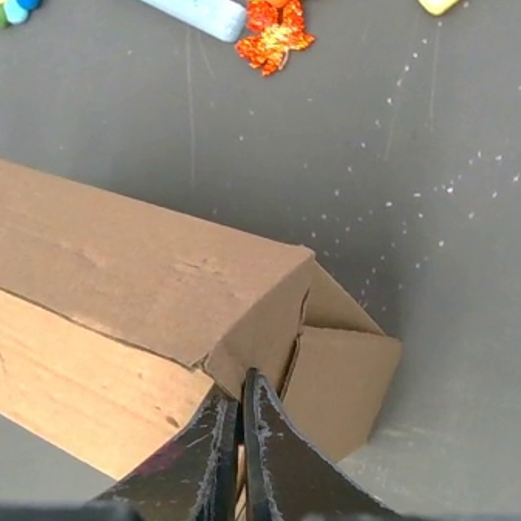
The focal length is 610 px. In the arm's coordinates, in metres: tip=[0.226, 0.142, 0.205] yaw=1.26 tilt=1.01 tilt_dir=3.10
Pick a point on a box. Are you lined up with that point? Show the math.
Box: pixel (81, 308)
Spot straight below the gripper: (319, 377)
Gap right in the image ≈ -0.047 m
Gap up in the image ≈ 0.021 m
Image right, in the arm's axes = (cos(yaw), sin(yaw)) = (cos(1.26), sin(1.26)) = (0.306, 0.952)
Image up, in the arm's axes = (-sin(yaw), cos(yaw)) = (-0.952, 0.306)
Move = gap right × image right + gap up × image up = -0.047 × (0.306, 0.952) + 0.021 × (-0.952, 0.306) = (-0.034, -0.038) m
Goal = tip + move = (0.226, 0.142) + (-0.034, -0.038) = (0.192, 0.104) m
Length of the move = √((-0.034)² + (-0.038)²) = 0.051 m
Lined up (within 0.02 m)? 0.051 ≥ 0.02, so no
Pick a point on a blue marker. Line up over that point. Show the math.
Blue marker: pixel (215, 14)
Spot straight below the gripper: (319, 377)
Gap right in the image ≈ -0.099 m
Gap up in the image ≈ 0.215 m
Image right, in the arm's axes = (cos(yaw), sin(yaw)) = (cos(1.26), sin(1.26)) = (0.306, 0.952)
Image up, in the arm's axes = (-sin(yaw), cos(yaw)) = (-0.952, 0.306)
Move = gap right × image right + gap up × image up = -0.099 × (0.306, 0.952) + 0.215 × (-0.952, 0.306) = (-0.235, -0.028) m
Goal = tip + move = (0.226, 0.142) + (-0.235, -0.028) = (-0.009, 0.114) m
Length of the move = √((-0.235)² + (-0.028)²) = 0.237 m
Already lined up (within 0.02 m)? 0.237 ≥ 0.02, so no
